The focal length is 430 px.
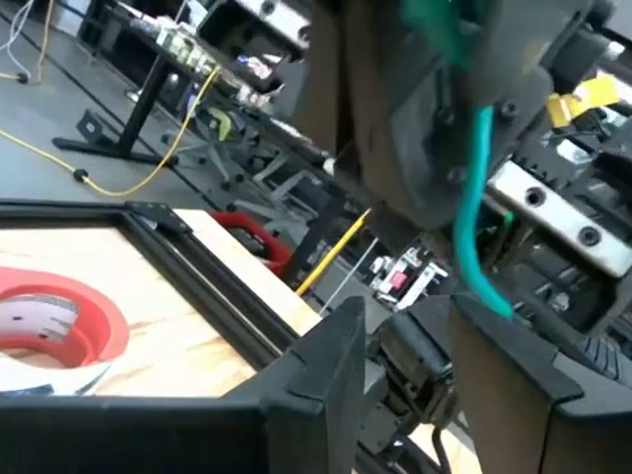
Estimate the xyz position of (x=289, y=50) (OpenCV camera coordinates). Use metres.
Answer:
(-0.010, -0.075, 0.174)

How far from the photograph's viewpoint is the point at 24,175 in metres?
2.04

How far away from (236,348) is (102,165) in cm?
247.0

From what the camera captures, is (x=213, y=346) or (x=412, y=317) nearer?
(x=412, y=317)

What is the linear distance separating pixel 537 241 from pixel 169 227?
18.24 inches

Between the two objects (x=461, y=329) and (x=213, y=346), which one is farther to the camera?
(x=213, y=346)

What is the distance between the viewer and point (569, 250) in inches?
5.26

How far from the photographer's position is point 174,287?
46.7cm

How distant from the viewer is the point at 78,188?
219.2cm

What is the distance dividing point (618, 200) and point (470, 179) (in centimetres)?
5.9

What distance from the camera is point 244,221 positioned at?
8.520ft

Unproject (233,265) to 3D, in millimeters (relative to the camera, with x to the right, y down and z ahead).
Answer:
(-105, 37, 565)

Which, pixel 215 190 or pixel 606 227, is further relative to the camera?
pixel 215 190

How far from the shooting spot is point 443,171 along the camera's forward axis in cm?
12.8

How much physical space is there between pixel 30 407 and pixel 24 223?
457 millimetres

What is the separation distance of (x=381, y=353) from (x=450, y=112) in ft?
0.98

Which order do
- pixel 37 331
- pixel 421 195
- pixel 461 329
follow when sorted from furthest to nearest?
1. pixel 37 331
2. pixel 421 195
3. pixel 461 329

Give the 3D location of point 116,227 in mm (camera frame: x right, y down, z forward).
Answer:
(-223, -11, 503)

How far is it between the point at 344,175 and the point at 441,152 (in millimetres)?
40

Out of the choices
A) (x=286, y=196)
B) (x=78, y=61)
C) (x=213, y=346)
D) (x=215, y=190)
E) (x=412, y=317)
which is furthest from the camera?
(x=78, y=61)

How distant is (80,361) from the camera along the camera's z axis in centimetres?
30.1

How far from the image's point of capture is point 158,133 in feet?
11.37

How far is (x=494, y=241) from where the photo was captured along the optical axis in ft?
0.50
